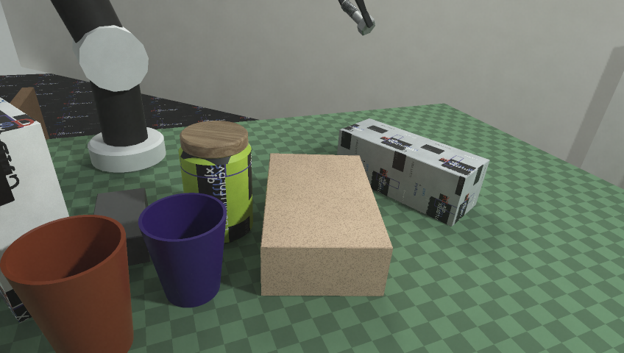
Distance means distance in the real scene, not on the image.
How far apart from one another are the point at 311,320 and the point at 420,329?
0.329ft

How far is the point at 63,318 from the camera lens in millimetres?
255

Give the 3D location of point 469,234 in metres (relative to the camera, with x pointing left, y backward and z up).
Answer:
(-0.198, -0.482, -0.073)

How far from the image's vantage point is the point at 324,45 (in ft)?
9.286

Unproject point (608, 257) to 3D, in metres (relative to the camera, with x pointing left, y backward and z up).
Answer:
(-0.354, -0.456, -0.097)

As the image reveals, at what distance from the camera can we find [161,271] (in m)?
0.332

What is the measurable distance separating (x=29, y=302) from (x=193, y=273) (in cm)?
11.7

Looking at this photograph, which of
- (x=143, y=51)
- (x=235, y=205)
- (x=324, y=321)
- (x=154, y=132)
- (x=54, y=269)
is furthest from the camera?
(x=154, y=132)

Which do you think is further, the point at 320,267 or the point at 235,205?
the point at 235,205

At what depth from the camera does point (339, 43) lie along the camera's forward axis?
2778mm

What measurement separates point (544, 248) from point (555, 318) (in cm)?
11.8

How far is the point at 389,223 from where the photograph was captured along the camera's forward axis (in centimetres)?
49.2

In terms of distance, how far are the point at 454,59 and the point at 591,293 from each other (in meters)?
2.380

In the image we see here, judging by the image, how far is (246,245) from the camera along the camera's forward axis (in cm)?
43.9

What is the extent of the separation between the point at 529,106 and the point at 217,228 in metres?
2.634

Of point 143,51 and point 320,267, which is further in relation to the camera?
point 143,51

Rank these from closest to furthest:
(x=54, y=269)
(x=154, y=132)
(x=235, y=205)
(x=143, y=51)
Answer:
(x=54, y=269) < (x=235, y=205) < (x=143, y=51) < (x=154, y=132)

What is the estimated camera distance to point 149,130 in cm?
62.4

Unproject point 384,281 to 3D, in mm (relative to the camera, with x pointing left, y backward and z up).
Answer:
(-71, -373, -102)

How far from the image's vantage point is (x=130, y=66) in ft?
1.679

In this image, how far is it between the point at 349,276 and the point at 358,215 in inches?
2.48

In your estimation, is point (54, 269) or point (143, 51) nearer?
point (54, 269)

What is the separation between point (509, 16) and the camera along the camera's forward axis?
2.288 metres
